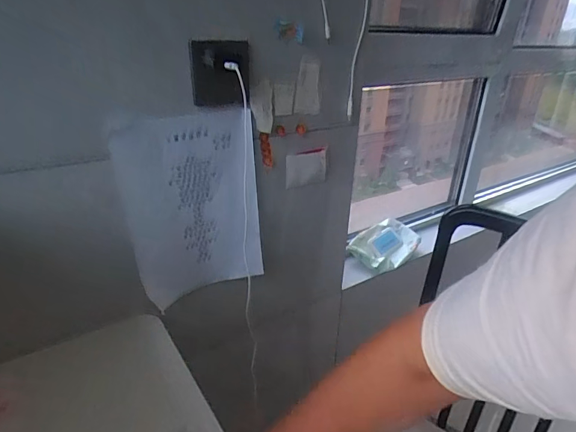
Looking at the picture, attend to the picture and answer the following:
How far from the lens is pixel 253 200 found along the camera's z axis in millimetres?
715

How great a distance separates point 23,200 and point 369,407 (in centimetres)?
48.7

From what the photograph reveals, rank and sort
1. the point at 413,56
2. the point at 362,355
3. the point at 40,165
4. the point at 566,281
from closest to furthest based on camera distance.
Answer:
the point at 566,281
the point at 362,355
the point at 40,165
the point at 413,56

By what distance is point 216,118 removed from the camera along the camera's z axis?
0.610 meters

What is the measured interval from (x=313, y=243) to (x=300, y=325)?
20.2cm

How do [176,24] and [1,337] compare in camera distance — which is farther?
[1,337]

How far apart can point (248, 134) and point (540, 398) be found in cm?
53.5

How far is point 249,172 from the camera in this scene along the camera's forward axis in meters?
0.692

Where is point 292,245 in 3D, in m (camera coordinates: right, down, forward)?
(0.010, 0.061, 0.836)

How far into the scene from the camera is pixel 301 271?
2.885ft

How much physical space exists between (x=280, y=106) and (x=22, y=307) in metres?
0.477

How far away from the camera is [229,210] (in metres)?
0.694

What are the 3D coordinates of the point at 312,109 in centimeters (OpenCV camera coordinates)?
(4.4, -18.4, 69.4)

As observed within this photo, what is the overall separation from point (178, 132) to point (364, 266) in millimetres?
601

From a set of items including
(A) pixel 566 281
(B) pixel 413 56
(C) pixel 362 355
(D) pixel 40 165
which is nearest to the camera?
(A) pixel 566 281

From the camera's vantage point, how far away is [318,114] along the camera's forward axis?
705 millimetres

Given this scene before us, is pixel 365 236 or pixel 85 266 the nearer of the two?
pixel 85 266

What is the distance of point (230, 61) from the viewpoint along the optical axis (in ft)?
1.748

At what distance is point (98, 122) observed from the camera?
0.572 meters

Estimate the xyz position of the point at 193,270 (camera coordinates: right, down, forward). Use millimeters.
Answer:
(-159, 93, 699)

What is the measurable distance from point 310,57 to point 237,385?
2.239 feet

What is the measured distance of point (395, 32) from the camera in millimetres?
865

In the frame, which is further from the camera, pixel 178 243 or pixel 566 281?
pixel 178 243
